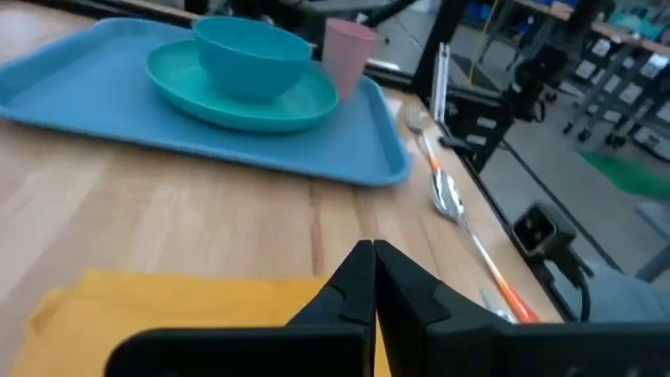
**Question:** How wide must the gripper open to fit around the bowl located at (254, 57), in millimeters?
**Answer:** I'd say 132mm.

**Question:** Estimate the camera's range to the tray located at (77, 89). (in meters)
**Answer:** Estimated at 0.391m.

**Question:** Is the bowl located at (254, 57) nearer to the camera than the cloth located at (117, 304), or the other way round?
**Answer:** Pretty sure it's the cloth.

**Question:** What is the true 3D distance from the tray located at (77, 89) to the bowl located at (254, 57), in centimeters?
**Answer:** Estimated: 21.1cm.

